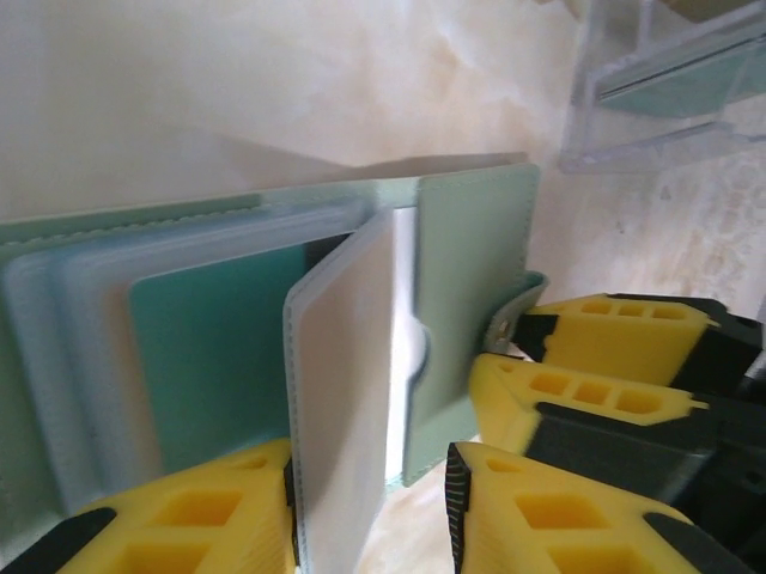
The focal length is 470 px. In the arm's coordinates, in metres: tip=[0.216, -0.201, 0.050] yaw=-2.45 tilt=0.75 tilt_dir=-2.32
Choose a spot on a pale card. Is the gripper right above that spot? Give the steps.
Pale card: at (346, 358)
Going straight down, the gripper lands at: (347, 438)
Error right in the image ~ 0.002 m
Error up in the image ~ 0.018 m
Image right, in the arm's axes = (cos(yaw), sin(yaw)) = (cos(-2.45), sin(-2.45)) = (-0.770, -0.638)
Image up, in the arm's axes = (-sin(yaw), cos(yaw)) = (0.638, -0.770)
Move = error right * image right + error up * image up = 0.002 * (-0.770, -0.638) + 0.018 * (0.638, -0.770) = (0.010, -0.015) m
Target = tip + move = (0.216, -0.201) + (0.010, -0.015) = (0.226, -0.216) m
Distance to move = sqrt(0.010**2 + (-0.015)**2) = 0.018 m
Lined up (within 0.02 m)? 0.018 < 0.02, so yes
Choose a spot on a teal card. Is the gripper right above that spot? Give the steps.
Teal card: at (210, 358)
Going straight down, the gripper lands at: (347, 438)
Error right in the image ~ -0.019 m
Error up in the image ~ 0.018 m
Image right, in the arm's axes = (cos(yaw), sin(yaw)) = (cos(-2.45), sin(-2.45)) = (-0.770, -0.638)
Image up, in the arm's axes = (-sin(yaw), cos(yaw)) = (0.638, -0.770)
Move = error right * image right + error up * image up = -0.019 * (-0.770, -0.638) + 0.018 * (0.638, -0.770) = (0.026, -0.002) m
Target = tip + move = (0.216, -0.201) + (0.026, -0.002) = (0.242, -0.203) m
Distance to move = sqrt(0.026**2 + (-0.002)**2) = 0.026 m
Lined up (within 0.02 m)? 0.026 >= 0.02, so no
